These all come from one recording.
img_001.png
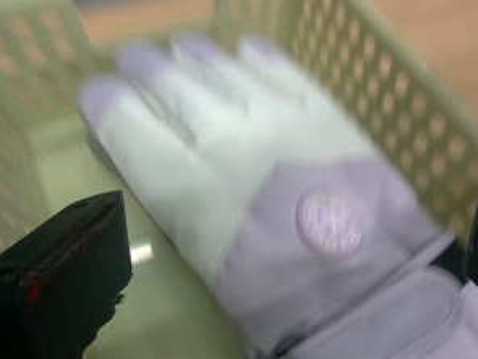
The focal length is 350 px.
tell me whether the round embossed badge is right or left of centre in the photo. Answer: Right
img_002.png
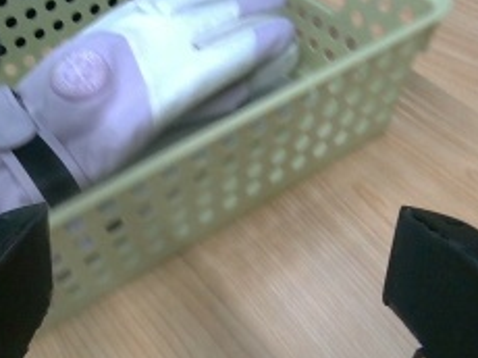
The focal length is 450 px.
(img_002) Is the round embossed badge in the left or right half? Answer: Left
